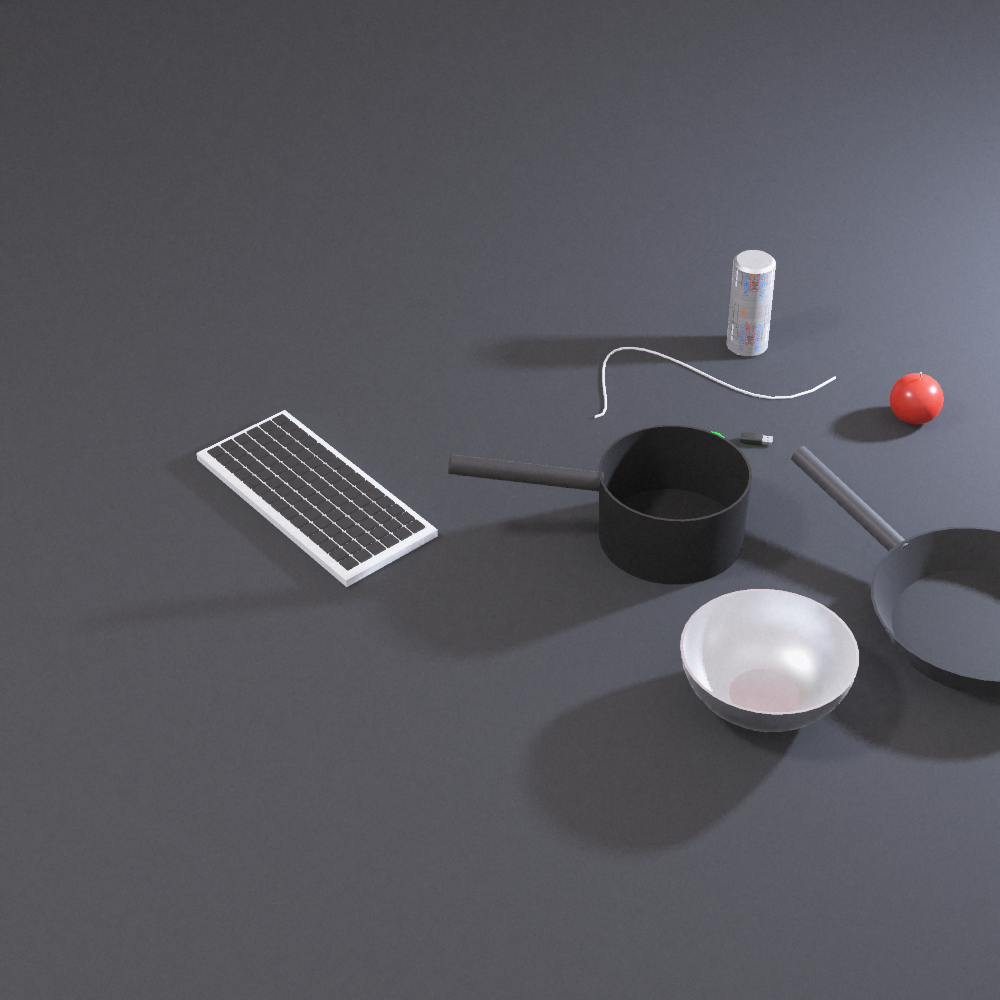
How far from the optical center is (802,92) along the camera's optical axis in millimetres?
2895

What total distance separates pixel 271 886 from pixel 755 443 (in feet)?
2.758

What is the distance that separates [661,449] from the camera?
2099mm

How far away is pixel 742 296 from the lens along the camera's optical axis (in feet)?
7.491

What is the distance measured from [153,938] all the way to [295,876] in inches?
5.60

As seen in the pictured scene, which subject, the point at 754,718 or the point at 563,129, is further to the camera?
the point at 563,129

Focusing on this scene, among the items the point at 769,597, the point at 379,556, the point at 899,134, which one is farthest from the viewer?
the point at 899,134

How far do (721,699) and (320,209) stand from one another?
115.8 cm

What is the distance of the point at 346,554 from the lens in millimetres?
2035

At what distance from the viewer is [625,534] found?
6.546ft

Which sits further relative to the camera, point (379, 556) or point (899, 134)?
point (899, 134)

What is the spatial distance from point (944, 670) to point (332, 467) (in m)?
0.752

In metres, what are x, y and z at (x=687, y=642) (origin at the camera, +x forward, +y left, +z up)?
(1.868, -0.193, -0.147)

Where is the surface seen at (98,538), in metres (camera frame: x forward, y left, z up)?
(2.087, 0.462, -0.044)

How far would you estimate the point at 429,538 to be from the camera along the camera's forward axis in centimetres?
207.1

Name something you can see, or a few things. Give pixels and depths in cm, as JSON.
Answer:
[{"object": "can", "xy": [750, 303], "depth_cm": 228.5}, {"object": "bowl", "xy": [768, 659], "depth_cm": 191.3}]

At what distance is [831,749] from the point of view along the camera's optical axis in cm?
182.5

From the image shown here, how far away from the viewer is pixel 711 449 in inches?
81.90
